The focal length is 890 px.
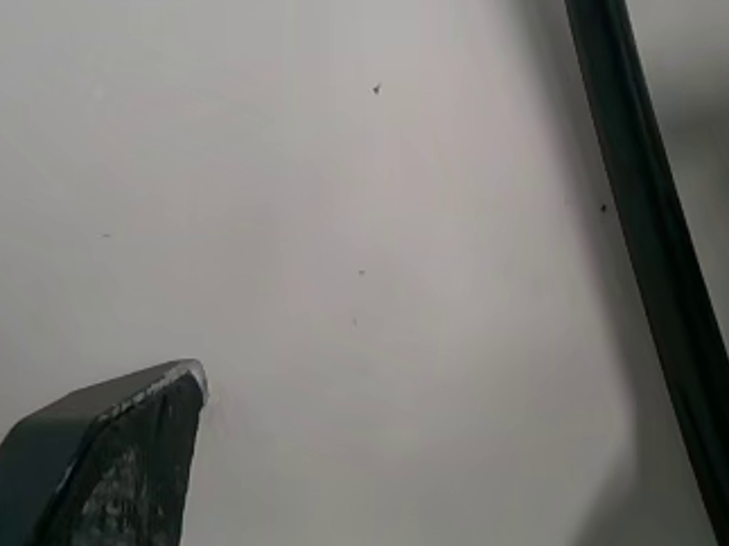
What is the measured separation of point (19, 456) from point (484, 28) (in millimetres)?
80

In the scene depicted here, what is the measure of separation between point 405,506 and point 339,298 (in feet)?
0.086

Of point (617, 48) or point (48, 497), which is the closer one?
point (48, 497)

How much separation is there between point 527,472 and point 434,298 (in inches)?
0.91

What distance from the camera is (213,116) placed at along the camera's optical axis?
12.1 centimetres

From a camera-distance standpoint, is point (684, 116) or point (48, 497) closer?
point (48, 497)

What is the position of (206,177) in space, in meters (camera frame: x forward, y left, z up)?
(0.117, 0.020, 0.012)

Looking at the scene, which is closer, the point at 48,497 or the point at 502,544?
the point at 48,497

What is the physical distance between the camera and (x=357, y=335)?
10.6cm

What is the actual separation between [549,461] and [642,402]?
0.012 meters

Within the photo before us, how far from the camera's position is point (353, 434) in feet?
0.333

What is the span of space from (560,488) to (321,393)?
0.096 feet

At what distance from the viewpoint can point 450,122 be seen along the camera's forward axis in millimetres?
115

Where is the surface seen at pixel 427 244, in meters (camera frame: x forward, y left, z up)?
(0.109, -0.008, 0.003)

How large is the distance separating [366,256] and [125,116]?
40 millimetres

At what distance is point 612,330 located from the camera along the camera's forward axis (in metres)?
0.102

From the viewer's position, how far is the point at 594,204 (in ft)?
0.354

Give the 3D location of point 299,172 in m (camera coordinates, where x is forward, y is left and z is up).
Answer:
(0.116, 0.008, 0.013)

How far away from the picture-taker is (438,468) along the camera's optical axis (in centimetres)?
9.8

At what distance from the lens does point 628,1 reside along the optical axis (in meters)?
0.117

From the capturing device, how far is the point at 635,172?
0.103m
